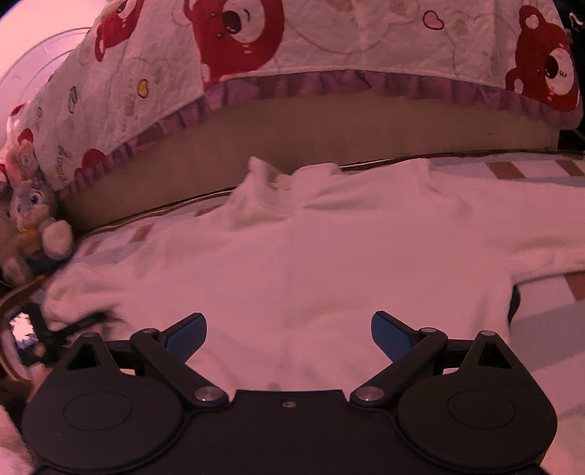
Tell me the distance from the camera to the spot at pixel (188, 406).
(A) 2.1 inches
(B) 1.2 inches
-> (A) 2.1 inches
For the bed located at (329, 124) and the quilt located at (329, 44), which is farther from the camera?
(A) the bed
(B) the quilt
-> (A) the bed
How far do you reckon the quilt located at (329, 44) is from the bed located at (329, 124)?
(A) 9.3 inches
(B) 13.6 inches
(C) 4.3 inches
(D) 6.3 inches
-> (D) 6.3 inches
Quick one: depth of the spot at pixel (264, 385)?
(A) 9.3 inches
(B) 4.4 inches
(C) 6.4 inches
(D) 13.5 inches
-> (A) 9.3 inches
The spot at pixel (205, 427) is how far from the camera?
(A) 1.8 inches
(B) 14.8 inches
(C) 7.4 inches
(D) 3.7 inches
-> (A) 1.8 inches
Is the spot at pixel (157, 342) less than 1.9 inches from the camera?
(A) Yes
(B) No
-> (B) No
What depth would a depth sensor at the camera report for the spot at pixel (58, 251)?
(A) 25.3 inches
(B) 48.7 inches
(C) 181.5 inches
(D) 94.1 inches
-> (A) 25.3 inches
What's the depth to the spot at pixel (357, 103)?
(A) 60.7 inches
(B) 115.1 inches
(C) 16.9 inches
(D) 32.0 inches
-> (C) 16.9 inches
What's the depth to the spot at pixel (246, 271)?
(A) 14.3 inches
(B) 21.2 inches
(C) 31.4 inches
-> (A) 14.3 inches
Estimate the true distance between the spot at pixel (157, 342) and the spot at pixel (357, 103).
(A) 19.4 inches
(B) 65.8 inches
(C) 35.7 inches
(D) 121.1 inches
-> (A) 19.4 inches
